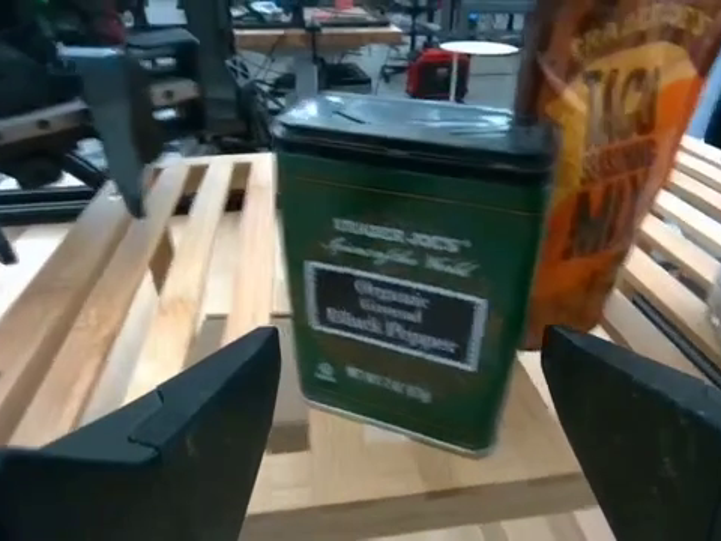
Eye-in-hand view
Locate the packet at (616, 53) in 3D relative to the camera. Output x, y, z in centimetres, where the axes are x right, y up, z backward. [6.2, 5.4, -12.0]
